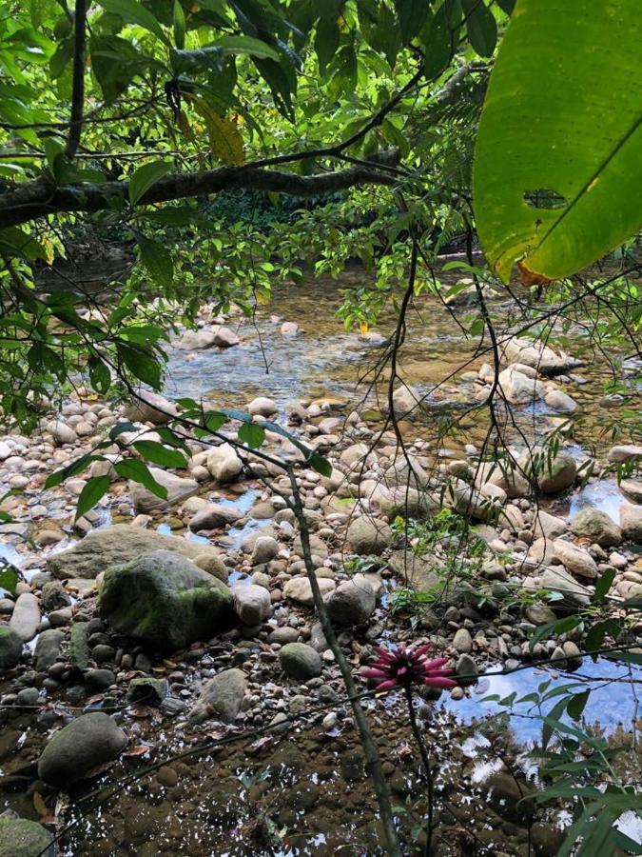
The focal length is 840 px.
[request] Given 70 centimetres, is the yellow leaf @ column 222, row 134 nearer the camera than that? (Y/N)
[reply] N
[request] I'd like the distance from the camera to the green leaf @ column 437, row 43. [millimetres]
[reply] 1385 millimetres
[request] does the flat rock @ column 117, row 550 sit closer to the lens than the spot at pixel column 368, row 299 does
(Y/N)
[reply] N
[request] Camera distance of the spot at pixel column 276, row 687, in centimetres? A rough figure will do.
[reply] 266 centimetres
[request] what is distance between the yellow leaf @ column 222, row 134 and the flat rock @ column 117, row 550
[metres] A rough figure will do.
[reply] 2.40 metres
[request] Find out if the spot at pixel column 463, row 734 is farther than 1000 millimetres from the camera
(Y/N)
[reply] Y
